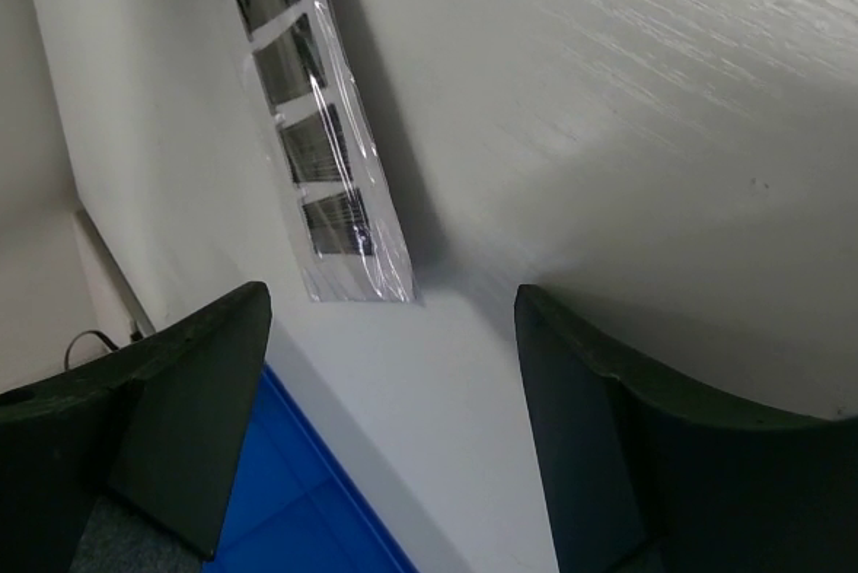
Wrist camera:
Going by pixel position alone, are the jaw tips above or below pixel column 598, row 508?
above
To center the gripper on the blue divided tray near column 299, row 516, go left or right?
left
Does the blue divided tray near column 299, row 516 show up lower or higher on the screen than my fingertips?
lower
